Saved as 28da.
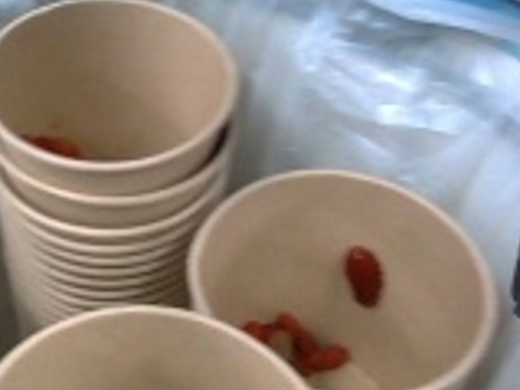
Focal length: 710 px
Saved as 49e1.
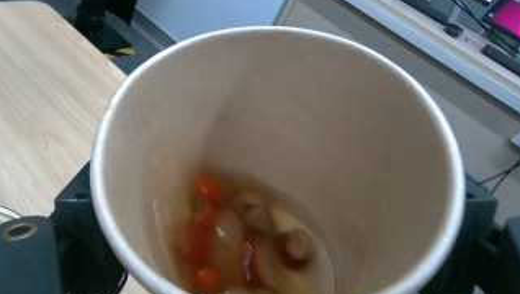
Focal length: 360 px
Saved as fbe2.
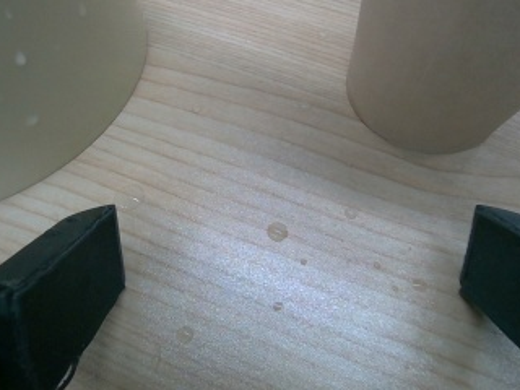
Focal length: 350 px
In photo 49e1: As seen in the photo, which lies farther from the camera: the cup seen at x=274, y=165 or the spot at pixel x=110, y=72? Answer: The farther one is the spot at pixel x=110, y=72.
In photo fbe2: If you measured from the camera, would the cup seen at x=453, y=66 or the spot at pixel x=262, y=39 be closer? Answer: The cup seen at x=453, y=66 is closer.
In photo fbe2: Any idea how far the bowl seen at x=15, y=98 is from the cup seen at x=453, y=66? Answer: Estimated: 10.7 cm.
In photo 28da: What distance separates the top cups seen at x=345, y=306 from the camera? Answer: Estimated at 24.1 cm.
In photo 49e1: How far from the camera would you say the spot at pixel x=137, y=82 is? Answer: It's roughly 8.2 cm from the lens.
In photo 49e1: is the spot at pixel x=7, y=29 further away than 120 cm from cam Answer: No.
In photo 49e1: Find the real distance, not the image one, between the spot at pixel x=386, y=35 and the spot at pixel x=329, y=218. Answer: It comes to 131.2 cm.
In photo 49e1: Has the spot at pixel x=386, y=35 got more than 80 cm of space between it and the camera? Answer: Yes.
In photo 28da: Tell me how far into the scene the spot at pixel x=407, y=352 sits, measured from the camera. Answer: It's about 23.3 cm away.
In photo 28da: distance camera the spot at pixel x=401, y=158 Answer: It's about 23.5 cm away.
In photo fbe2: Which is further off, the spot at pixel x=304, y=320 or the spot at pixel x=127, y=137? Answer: The spot at pixel x=127, y=137 is further.
